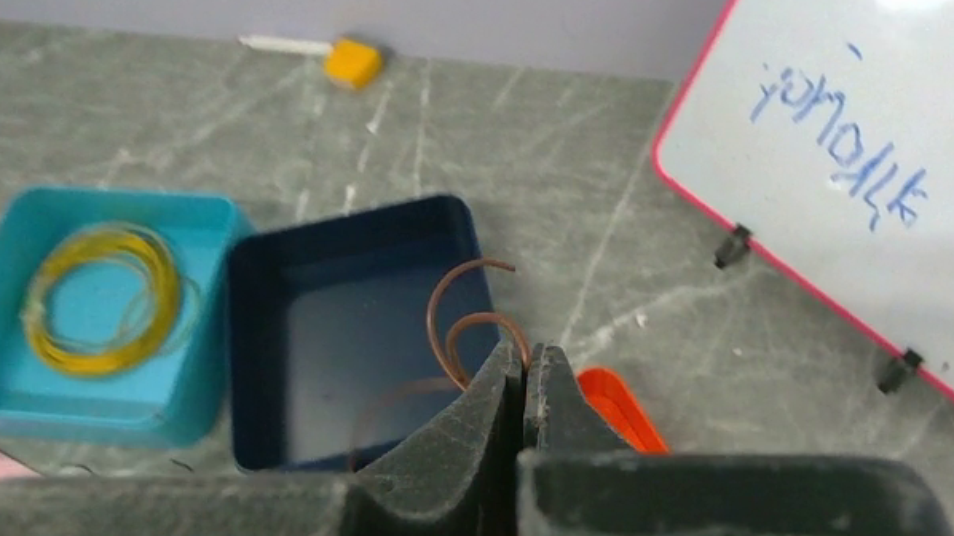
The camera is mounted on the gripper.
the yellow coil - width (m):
0.120
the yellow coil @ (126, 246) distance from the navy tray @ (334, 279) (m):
0.175
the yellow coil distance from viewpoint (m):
0.563
